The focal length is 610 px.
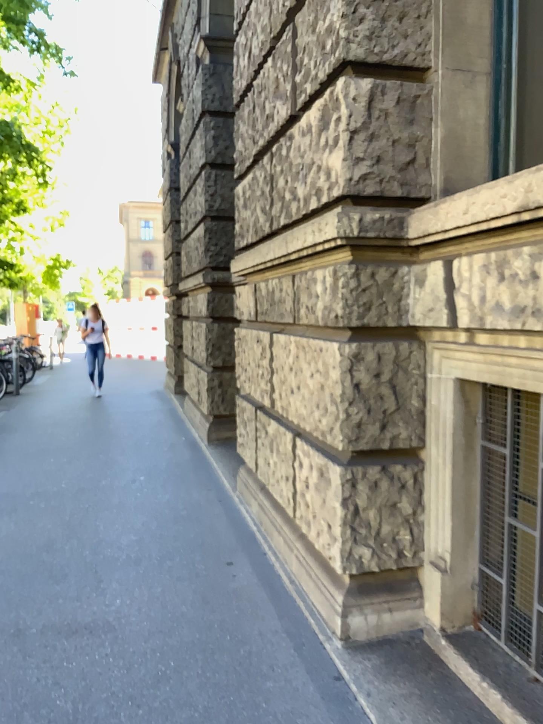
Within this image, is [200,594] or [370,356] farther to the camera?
[200,594]

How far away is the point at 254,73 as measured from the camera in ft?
12.4

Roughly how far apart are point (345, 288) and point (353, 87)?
0.76 metres

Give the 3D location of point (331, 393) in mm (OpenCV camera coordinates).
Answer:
(242, 138, 2537)

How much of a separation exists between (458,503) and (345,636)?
75cm

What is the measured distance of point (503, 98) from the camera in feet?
8.04

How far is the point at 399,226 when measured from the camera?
2395 mm

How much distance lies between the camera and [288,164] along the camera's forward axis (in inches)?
119

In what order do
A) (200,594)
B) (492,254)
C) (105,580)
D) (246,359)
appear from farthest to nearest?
(246,359)
(105,580)
(200,594)
(492,254)

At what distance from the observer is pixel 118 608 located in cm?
295

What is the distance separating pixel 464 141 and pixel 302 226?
763 millimetres

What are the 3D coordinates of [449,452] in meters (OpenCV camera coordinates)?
(0.68, 0.36, 2.34)

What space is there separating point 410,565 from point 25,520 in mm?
2833

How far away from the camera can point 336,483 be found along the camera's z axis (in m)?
2.50

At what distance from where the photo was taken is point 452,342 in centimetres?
226

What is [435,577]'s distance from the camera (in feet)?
8.22

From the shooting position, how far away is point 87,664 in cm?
248

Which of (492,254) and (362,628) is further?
(362,628)

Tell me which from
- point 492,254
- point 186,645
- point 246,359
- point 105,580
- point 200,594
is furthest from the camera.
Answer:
point 246,359

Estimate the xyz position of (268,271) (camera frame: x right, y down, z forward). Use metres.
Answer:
(-0.02, -0.50, 3.45)

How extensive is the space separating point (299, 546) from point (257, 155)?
225cm

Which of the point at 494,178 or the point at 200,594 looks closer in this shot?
the point at 494,178

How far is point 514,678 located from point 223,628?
1.23 m
